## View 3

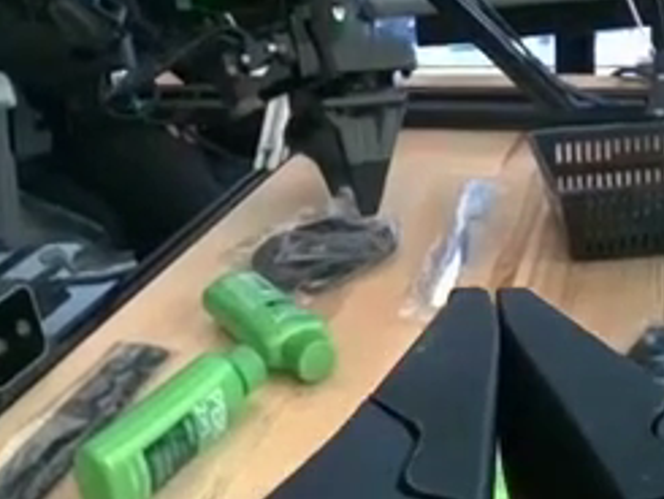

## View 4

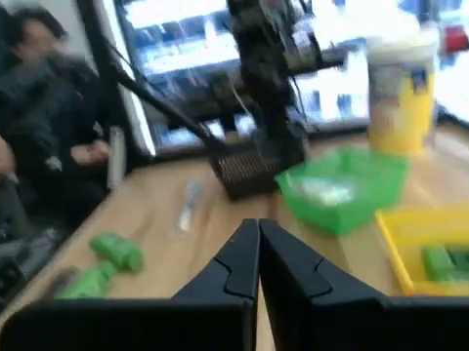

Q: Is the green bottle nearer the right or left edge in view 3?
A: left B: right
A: A: left
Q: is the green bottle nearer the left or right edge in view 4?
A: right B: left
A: B: left
